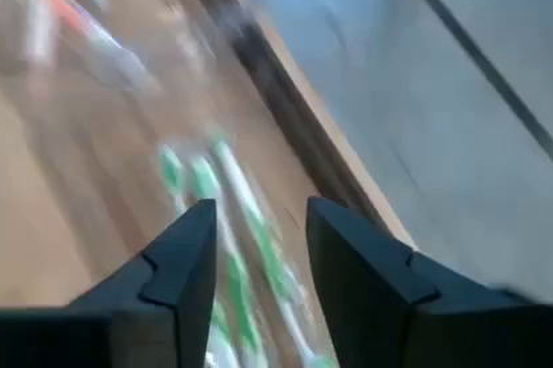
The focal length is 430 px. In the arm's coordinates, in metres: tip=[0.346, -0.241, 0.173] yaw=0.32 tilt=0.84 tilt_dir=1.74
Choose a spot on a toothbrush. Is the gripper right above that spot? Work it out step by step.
Toothbrush: pixel (269, 252)
Spot straight below the gripper: (196, 294)
Gap right in the picture ≈ 0.043 m
Gap up in the picture ≈ 0.025 m
Picture right, in the arm's axes = (cos(yaw), sin(yaw)) = (cos(0.32), sin(0.32)) = (0.949, 0.315)
Picture up, in the arm's axes = (-sin(yaw), cos(yaw)) = (-0.315, 0.949)
Move = gap right × picture right + gap up × picture up = 0.043 × (0.949, 0.315) + 0.025 × (-0.315, 0.949) = (0.033, 0.037) m
Target = tip + move = (0.346, -0.241) + (0.033, 0.037) = (0.379, -0.204) m
Distance to move = √(0.033² + 0.037²) = 0.050 m
Lined up (within 0.02 m)? 0.050 ≥ 0.02, so no
